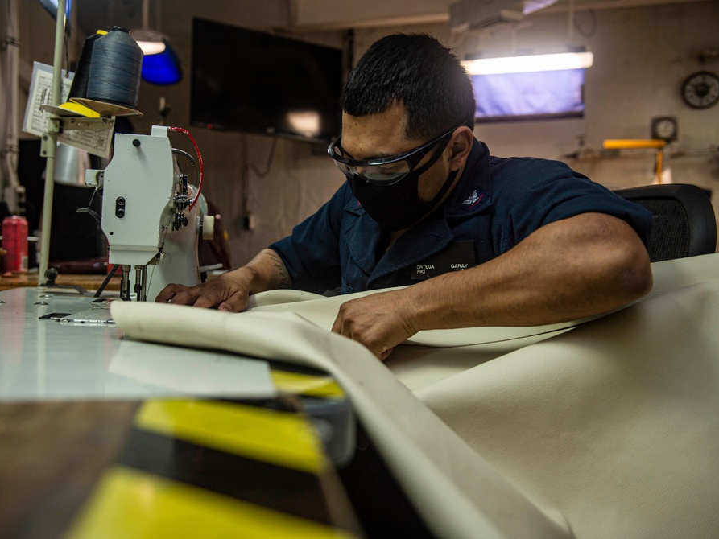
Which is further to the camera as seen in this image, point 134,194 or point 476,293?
point 134,194

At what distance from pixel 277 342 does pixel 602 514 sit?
0.45 metres

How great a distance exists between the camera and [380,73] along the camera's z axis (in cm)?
123

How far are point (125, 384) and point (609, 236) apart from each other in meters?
0.68

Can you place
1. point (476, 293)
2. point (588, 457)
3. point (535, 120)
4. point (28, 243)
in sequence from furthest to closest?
point (535, 120)
point (28, 243)
point (476, 293)
point (588, 457)

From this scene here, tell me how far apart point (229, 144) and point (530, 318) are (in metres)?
4.82

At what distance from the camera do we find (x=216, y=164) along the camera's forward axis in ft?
17.2

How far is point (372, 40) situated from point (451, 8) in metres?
1.18

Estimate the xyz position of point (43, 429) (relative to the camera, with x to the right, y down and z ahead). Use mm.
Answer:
(-207, 105, 363)

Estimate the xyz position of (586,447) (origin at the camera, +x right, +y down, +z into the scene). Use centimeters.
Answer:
(28, 22, 70)

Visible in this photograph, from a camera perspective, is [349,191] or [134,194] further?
[349,191]

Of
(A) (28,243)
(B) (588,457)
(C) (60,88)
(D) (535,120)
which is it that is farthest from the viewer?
(D) (535,120)

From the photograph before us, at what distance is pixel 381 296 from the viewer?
35.0 inches

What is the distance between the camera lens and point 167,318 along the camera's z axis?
675mm

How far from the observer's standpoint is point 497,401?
0.68 m

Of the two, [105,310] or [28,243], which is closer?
[105,310]

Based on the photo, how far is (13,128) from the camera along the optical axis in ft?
10.6

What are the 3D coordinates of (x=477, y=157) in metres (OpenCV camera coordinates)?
(0.28, -0.26, 1.33)

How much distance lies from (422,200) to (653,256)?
1.79 ft

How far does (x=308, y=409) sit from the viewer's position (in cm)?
46

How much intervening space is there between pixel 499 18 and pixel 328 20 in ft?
5.70

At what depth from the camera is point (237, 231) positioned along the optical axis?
5269mm

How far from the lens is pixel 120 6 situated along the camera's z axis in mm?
5032
